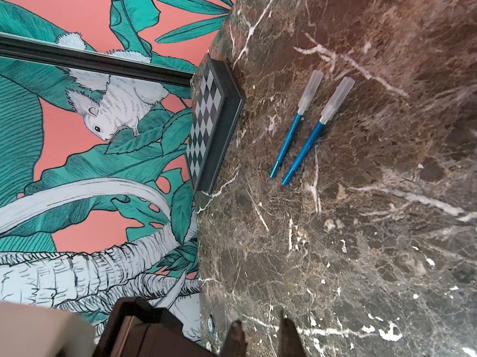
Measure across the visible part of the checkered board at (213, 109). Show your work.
Real size ≈ 24.0 cm
Endpoints: (190, 178), (228, 66)
Apparent size = √((228 − 190)² + (178 − 66)²) = 118 px
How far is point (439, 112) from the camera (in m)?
0.182
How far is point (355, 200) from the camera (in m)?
0.246
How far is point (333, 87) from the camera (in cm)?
27.0
